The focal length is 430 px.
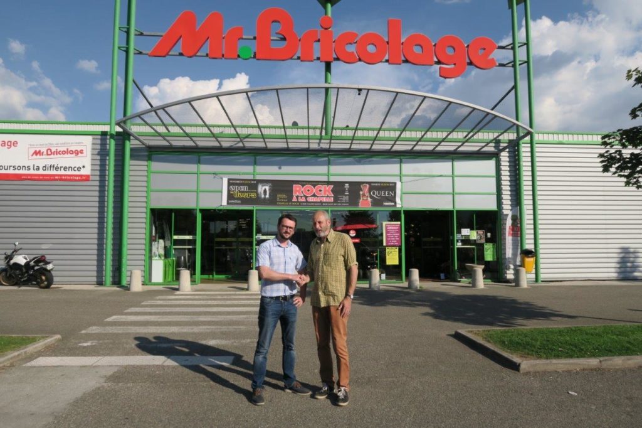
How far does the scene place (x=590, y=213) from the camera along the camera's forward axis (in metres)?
16.7

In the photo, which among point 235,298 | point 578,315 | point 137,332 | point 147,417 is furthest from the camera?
point 235,298

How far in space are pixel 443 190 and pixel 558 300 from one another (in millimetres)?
6378

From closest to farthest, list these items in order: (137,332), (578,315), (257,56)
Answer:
1. (137,332)
2. (578,315)
3. (257,56)

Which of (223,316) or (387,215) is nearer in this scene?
(223,316)

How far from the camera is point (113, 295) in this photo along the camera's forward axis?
40.3 feet

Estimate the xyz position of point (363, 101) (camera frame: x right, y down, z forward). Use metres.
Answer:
(1.29, -3.42, 13.06)

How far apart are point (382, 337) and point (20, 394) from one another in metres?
4.92

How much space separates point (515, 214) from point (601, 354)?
1172cm

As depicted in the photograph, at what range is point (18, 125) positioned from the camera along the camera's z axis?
50.6 feet

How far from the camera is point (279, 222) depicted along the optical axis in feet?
14.9

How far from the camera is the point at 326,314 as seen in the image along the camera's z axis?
14.5 feet

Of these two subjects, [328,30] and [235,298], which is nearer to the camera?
[235,298]

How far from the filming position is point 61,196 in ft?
50.2

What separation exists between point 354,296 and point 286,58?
871 cm

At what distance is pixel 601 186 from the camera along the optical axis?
1686cm

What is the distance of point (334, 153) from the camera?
641 inches

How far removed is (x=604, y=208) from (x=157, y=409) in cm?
1806

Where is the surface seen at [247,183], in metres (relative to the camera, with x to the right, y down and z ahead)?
(-2.71, -1.13, 15.94)

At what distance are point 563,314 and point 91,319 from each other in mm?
9816

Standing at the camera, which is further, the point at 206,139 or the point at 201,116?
the point at 206,139

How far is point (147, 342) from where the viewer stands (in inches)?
265

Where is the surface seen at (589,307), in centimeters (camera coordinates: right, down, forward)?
(633, 219, 1012)
